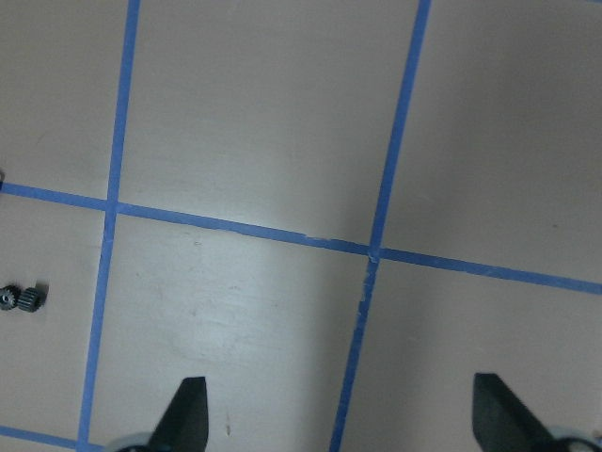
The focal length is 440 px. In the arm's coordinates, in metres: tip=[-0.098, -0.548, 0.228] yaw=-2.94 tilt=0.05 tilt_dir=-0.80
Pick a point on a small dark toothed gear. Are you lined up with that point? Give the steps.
Small dark toothed gear: at (32, 298)
Going straight down, the gripper lands at: (325, 271)
Gap right in the image ≈ -0.266 m
Gap up in the image ≈ -0.018 m
Image right, in the arm's axes = (cos(yaw), sin(yaw)) = (cos(-2.94), sin(-2.94)) = (-0.980, -0.200)
Image up, in the arm's axes = (-sin(yaw), cos(yaw)) = (0.200, -0.980)
Move = gap right × image right + gap up × image up = -0.266 × (-0.980, -0.200) + (-0.018) × (0.200, -0.980) = (0.257, 0.071) m
New position = tip + move = (-0.098, -0.548) + (0.257, 0.071) = (0.159, -0.477) m
Length of the move = √(0.257² + 0.071²) = 0.267 m
Lined up (within 0.02 m)? 0.267 ≥ 0.02, so no
